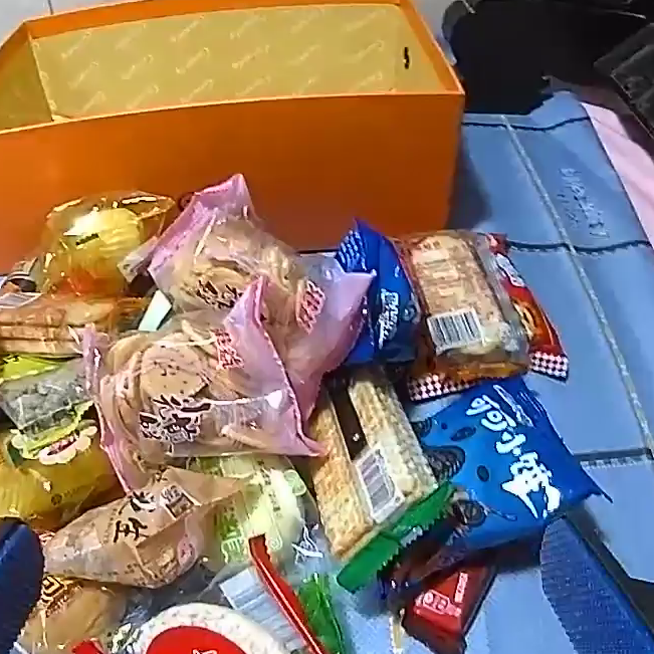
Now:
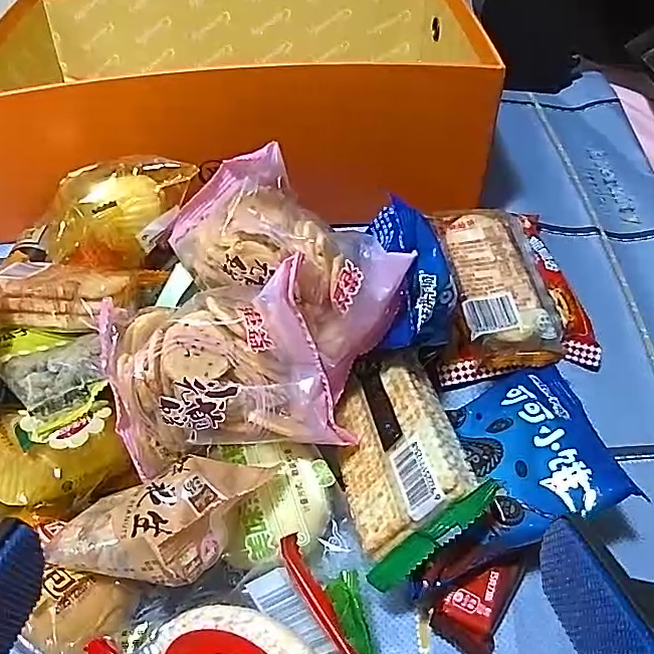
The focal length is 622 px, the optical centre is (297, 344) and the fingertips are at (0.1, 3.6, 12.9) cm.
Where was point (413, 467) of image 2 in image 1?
[376, 473]
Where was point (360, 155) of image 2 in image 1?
[332, 182]
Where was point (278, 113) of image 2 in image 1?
[254, 145]
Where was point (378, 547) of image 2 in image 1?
[345, 549]
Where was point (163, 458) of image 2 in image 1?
[144, 471]
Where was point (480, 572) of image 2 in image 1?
[449, 573]
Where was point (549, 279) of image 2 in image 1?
[514, 294]
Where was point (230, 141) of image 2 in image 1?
[206, 173]
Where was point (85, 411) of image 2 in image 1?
[72, 429]
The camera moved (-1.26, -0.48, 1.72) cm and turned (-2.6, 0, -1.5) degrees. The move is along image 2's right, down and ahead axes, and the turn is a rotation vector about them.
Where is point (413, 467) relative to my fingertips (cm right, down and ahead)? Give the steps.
In image 1: (376, 473)
Lens distortion: small
Corrected for the turn = (376, 473) rotated by (2.6, 0, 1.5) degrees = (372, 446)
Parallax in x = 372 − 413 = -41 px
Pixels from centre = 372 − 297 = 75 px
Depth = (focal length × move right − pixels from centre × move ahead) / parallax = (622 × (-1.26) − 75 × 1.72) / (-41) = (-783.72 − 129) / (-41) = -912.72 / (-41) = 22.3 cm
Right of the camera ≈ 4.3 cm
Down from the camera ≈ 4.5 cm
From the fingertips = (right, down, depth) − fingertips = (4.3, 4.5, 22.3) − (0.1, 3.6, 12.9) = (4.2, 0.9, 9.4) cm
Between the fingers? no
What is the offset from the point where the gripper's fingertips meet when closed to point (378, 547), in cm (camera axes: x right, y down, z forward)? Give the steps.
In image 1: (345, 549)
Lens distortion: small
Corrected for the turn = (345, 549) rotated by (2.6, 0, 1.5) degrees = (339, 519)
Parallax in x = 339 − 378 = -39 px
Pixels from centre = 339 − 297 = 42 px
Depth = (focal length × move right − pixels from centre × move ahead) / parallax = (622 × (-1.26) − 42 × 1.72) / (-39) = (-783.72 − 72.24) / (-39) = -855.96 / (-39) = 21.9 cm
Right of the camera ≈ 3.0 cm
Down from the camera ≈ 7.5 cm
From the fingertips = (right, down, depth) − fingertips = (3.0, 7.5, 21.9) − (0.1, 3.6, 12.9) = (2.9, 3.9, 9.0) cm
Between the fingers? no
